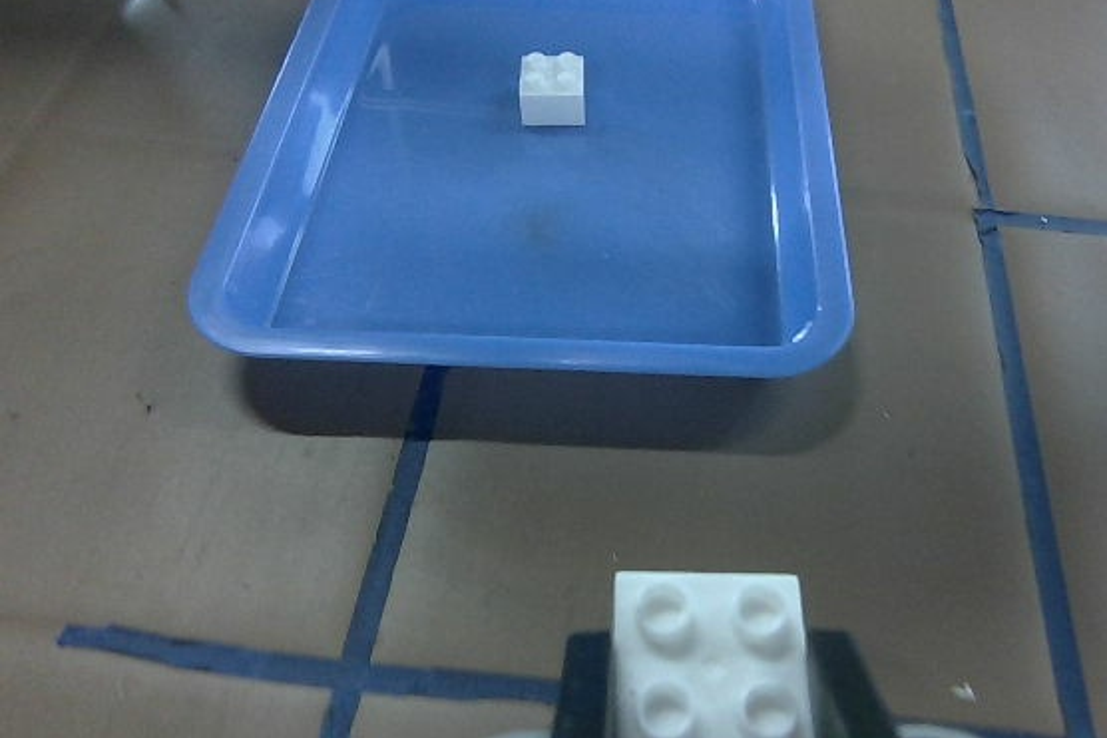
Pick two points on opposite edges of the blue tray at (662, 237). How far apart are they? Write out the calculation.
Actual size: about 26.5 cm
Opposite edges: (258, 128), (831, 150)
Size in pixels = sqrt((831 - 258)^2 + (150 - 128)^2) = 573 px
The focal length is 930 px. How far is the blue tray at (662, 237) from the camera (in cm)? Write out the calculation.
Depth = focal length * actual size / size in pixels = 930 * 26.5 / 573 = 43.0 cm
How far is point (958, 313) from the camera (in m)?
0.41
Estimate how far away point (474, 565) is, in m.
0.33
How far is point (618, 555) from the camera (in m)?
0.33
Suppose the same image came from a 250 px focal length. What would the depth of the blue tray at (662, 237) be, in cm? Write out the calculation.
Depth = focal length * actual size / size in pixels = 250 * 26.5 / 573 = 11.6 cm
